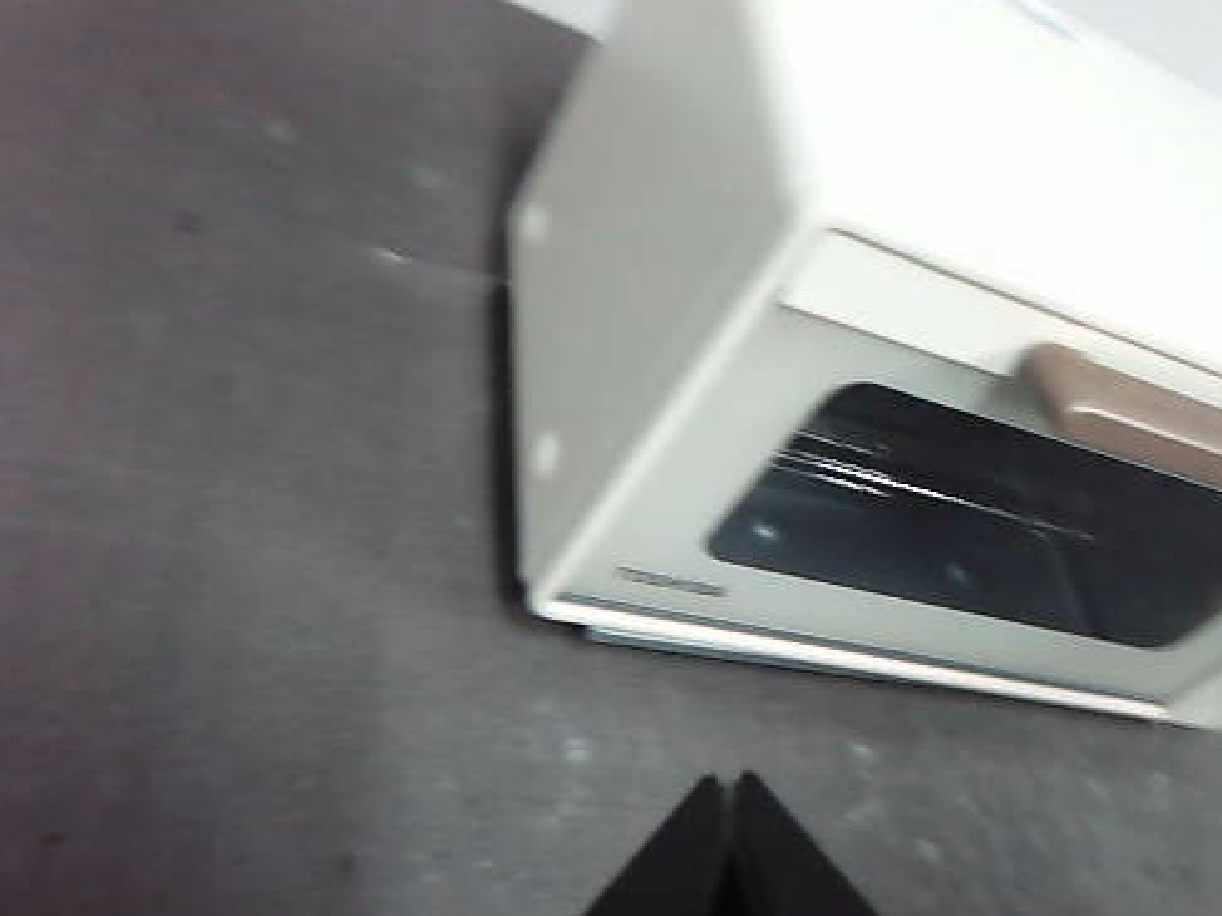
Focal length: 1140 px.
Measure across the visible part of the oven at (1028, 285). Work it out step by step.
Real span ≈ 26.2 cm
Endpoints: (969, 689), (1067, 23)
Span in pixels = sqrt((1067 - 969)^2 + (689 - 23)^2) = 673 px
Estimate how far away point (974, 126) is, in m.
0.33
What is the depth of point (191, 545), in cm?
36.1
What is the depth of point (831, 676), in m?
0.47
